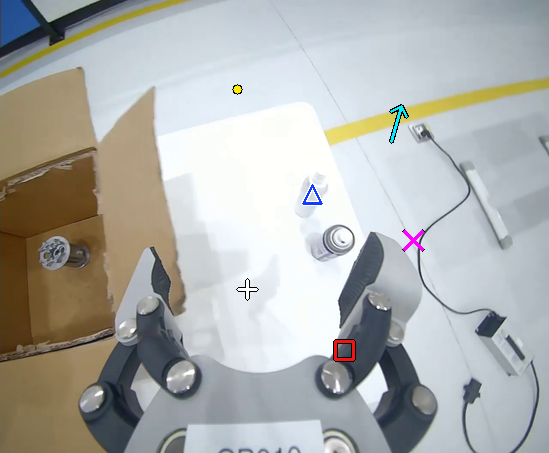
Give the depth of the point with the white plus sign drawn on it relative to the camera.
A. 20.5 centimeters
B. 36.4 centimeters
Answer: B
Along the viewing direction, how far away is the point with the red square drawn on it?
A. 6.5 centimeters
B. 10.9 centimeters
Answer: A
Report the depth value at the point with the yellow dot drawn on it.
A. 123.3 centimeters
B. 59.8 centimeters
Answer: A
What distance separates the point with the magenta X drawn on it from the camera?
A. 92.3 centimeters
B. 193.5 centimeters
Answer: A
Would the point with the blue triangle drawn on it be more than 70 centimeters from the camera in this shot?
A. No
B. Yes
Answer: A
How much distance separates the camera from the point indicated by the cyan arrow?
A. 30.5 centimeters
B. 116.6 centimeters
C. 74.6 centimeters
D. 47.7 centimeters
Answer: B
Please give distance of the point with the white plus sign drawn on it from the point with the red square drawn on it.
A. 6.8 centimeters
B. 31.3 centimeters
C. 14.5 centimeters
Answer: B
